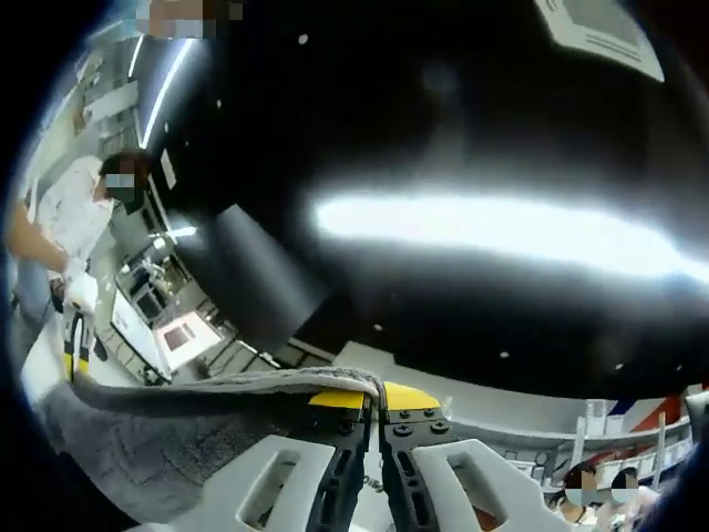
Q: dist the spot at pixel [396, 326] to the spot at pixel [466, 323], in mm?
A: ~869 millimeters
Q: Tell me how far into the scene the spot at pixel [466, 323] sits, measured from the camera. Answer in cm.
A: ~221.3 centimeters
